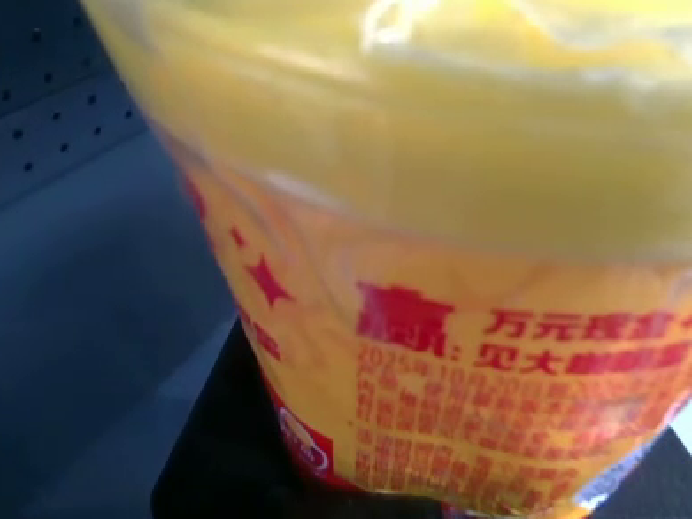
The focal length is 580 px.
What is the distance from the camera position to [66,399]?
273 mm

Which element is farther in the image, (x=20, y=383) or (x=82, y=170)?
(x=82, y=170)

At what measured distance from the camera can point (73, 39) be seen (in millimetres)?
322

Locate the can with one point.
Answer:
(499, 280)

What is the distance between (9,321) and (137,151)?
14.8cm

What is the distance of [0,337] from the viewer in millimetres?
288

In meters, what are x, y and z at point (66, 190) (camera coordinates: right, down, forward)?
(-0.170, -0.042, 0.360)

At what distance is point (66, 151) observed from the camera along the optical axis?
1.174 feet

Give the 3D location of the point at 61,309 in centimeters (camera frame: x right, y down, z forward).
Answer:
(-14.6, 2.5, 30.5)

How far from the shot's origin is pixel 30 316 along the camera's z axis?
0.299m

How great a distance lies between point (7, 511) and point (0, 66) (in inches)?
8.20

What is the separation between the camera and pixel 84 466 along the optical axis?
9.97 inches

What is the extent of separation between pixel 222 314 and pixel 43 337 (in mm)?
88

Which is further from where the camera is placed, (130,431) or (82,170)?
(82,170)

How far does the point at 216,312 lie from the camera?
1.054ft

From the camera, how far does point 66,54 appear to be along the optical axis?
323 millimetres

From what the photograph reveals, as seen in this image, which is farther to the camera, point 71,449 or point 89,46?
point 89,46

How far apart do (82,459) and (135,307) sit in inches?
3.34
